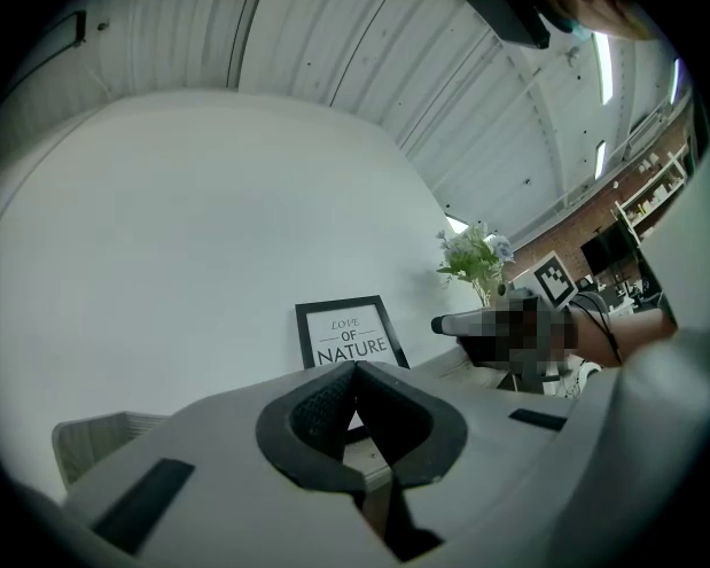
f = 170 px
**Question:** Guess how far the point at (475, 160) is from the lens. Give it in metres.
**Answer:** 0.914 metres

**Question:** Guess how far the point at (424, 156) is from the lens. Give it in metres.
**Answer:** 0.882 metres

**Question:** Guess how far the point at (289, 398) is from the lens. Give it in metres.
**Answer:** 0.064 metres

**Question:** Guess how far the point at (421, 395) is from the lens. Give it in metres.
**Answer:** 0.067 metres

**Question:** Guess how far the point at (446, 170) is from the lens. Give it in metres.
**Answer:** 0.994 metres

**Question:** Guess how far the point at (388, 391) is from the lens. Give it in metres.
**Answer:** 0.075 metres

